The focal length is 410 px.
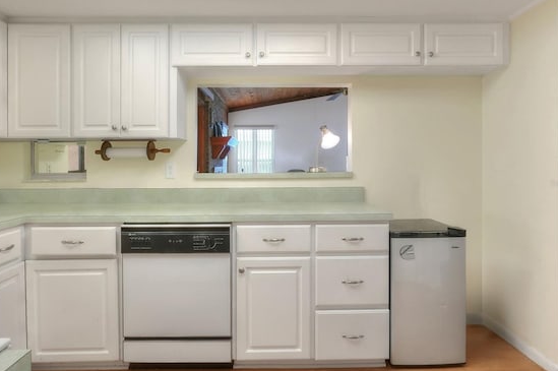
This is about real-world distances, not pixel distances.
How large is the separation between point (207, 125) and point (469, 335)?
91.4 inches

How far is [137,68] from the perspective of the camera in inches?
100

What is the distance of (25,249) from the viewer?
88.1 inches

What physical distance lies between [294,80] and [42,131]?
169cm

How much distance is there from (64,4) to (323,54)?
1.56m

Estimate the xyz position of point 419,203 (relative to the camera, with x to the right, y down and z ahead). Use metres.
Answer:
(1.00, 0.13, 3.02)

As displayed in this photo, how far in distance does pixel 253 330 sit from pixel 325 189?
1.11 m

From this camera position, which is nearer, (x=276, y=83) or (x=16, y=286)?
(x=16, y=286)

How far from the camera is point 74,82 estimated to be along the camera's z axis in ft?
8.29

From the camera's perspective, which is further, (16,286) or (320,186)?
(320,186)

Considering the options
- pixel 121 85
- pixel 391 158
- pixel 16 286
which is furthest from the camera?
pixel 391 158

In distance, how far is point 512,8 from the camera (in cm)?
250

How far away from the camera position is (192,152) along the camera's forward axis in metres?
2.92

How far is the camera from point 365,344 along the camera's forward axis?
2377 mm

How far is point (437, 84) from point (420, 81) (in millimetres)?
125

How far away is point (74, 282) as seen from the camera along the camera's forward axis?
88.8 inches

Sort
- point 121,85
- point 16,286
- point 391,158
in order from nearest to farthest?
1. point 16,286
2. point 121,85
3. point 391,158

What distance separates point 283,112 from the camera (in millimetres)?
3220

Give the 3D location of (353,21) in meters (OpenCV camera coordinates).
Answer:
(0.46, -1.02, 2.60)

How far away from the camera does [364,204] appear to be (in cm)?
279

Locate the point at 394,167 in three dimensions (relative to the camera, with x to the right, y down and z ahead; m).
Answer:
(0.83, -0.13, 3.01)

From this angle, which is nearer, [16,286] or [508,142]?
[16,286]

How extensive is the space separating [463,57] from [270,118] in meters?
1.37
